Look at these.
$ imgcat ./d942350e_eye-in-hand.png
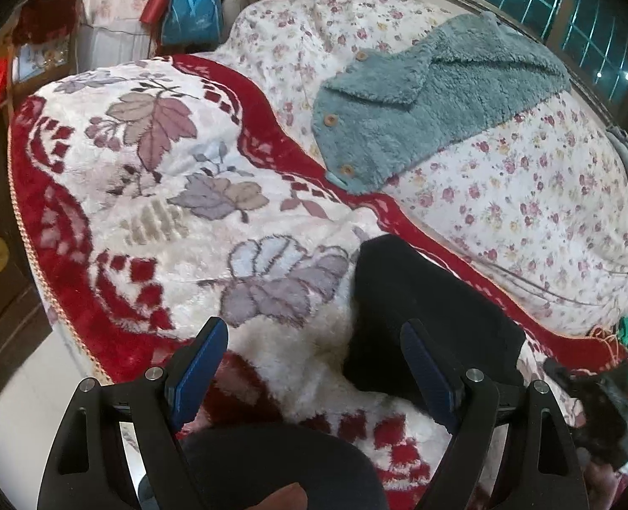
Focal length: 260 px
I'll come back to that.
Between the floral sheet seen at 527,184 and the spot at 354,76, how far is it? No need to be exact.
~446 millimeters
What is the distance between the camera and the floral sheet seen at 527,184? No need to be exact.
~413 millimeters
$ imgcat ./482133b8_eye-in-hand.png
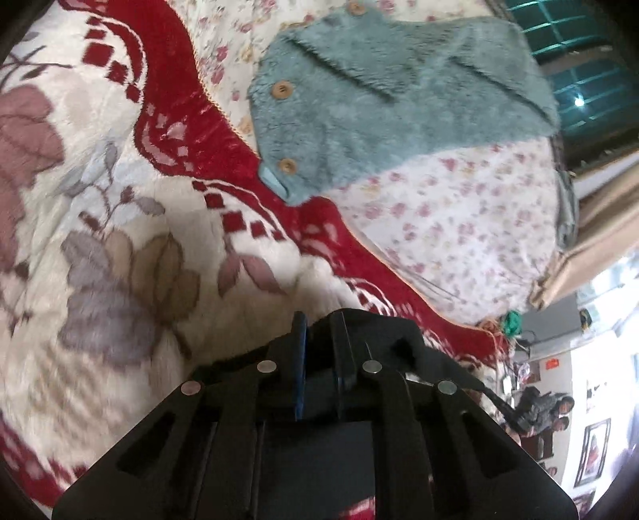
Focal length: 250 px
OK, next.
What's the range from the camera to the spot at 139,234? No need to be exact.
~171 millimeters
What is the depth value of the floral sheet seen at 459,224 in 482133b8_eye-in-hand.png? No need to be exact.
~477 millimeters
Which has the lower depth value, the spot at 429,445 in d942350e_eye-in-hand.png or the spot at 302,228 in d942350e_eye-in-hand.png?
The spot at 429,445 in d942350e_eye-in-hand.png
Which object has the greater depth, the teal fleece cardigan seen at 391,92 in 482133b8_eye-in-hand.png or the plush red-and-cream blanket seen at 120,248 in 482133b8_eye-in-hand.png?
The teal fleece cardigan
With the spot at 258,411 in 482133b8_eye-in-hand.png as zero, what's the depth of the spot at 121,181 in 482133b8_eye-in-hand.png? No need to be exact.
~111 millimeters
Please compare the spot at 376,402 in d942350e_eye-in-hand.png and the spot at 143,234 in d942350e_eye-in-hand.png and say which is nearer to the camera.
The spot at 376,402 in d942350e_eye-in-hand.png
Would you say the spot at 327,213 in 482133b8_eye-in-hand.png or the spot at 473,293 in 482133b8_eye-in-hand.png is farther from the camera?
The spot at 473,293 in 482133b8_eye-in-hand.png
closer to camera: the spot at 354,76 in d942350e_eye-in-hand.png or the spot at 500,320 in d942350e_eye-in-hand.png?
The spot at 500,320 in d942350e_eye-in-hand.png
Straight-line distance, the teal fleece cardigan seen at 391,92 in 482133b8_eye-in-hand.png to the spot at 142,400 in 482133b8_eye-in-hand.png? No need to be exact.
~440 millimeters
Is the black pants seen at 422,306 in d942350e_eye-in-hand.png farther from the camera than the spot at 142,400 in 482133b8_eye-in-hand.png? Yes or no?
Yes
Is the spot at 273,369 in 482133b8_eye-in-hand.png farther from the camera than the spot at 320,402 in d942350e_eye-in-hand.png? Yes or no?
No
